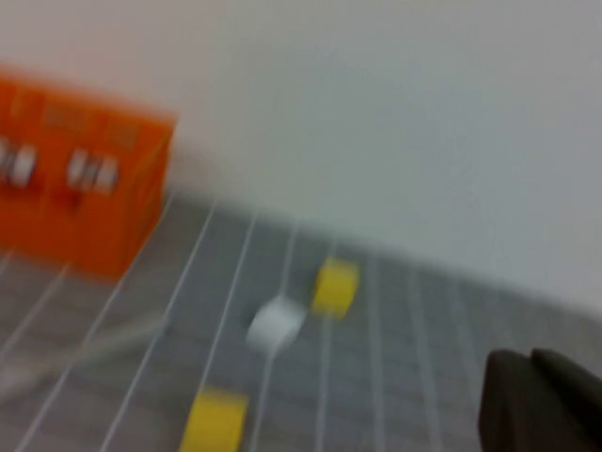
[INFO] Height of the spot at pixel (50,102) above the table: 10.1 centimetres
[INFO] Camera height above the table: 34.4 centimetres
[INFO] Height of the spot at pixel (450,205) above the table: 7.8 centimetres
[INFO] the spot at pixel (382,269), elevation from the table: 0.0 centimetres
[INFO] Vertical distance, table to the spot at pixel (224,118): 9.8 centimetres
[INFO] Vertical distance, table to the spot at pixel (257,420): 0.0 centimetres
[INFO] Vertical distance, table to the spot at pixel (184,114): 9.0 centimetres
